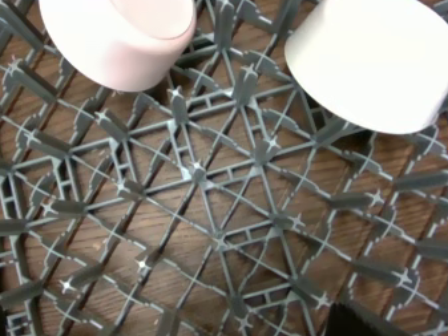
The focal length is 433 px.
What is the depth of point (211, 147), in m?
0.361
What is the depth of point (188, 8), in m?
0.317
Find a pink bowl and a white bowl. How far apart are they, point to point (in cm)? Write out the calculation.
Pink bowl: pixel (117, 7), depth: about 27.7 cm
White bowl: pixel (376, 57), depth: about 26.9 cm
Difference across the image: about 16.7 cm
Depth difference = 27.7 - 26.9 = 0.8 cm
Straight-line distance = sqrt(difference across the image^2 + depth difference^2) = sqrt(16.7^2 + 0.8^2) = 16.7 cm
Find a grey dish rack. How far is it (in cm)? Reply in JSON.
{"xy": [184, 192], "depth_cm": 37.3}
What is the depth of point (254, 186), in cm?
36.8
